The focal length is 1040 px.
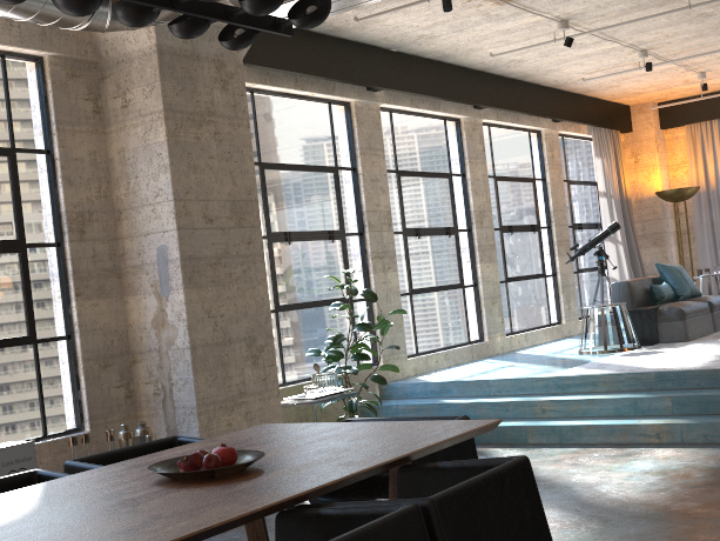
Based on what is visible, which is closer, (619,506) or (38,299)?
(619,506)

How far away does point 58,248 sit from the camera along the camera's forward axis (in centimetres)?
688

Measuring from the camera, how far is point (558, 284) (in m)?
13.8

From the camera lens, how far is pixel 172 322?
7.00 metres

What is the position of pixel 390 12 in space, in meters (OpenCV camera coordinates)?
(0.24, -2.08, 8.53)

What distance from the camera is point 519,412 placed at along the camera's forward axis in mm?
8698

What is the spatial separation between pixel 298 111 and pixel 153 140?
8.38 feet

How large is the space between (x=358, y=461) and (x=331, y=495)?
1.16m

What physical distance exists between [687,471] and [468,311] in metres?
5.12

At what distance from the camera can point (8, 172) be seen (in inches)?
260

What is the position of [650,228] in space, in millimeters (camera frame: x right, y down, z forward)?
(4332, -618, 15958)

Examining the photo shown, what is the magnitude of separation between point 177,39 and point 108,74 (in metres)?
0.56

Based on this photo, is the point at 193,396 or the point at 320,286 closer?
the point at 193,396

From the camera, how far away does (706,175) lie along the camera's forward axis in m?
15.9

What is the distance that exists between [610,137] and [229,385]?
9.78 meters

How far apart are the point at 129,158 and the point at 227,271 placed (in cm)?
103

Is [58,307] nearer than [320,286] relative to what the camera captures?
Yes

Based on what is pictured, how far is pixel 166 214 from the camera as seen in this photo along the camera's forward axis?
22.9 feet

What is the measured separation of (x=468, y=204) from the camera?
11876 mm

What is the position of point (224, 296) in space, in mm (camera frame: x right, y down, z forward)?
(-950, 186, 7272)

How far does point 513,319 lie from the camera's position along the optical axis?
41.4 feet

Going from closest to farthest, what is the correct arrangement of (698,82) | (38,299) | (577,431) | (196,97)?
(38,299) → (196,97) → (577,431) → (698,82)

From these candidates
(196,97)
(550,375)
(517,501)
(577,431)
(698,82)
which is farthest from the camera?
(698,82)
